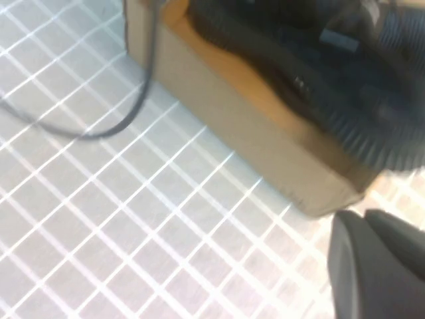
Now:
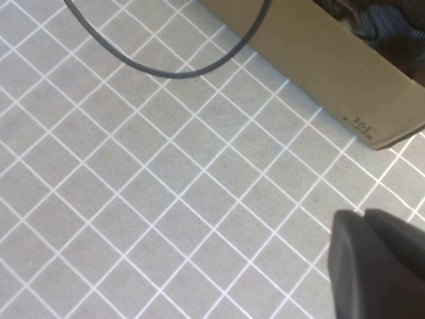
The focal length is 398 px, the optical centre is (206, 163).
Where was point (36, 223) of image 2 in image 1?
out of view
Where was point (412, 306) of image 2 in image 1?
on the gripper
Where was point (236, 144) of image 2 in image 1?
[183, 209]
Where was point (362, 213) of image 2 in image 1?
[294, 276]
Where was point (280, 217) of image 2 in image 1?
[221, 279]
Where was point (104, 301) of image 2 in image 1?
out of view
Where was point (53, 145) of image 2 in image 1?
[10, 208]
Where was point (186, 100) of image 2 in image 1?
[139, 167]
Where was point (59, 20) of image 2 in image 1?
[23, 90]
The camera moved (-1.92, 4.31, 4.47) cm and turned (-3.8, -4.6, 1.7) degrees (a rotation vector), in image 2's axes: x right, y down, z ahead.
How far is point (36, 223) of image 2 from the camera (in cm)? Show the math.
Match in image 1: out of view, so can't triangulate
Depth: about 38.7 cm
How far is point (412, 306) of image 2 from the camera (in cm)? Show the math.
Match in image 1: it moves with the camera, so can't triangulate
Depth: about 7.1 cm
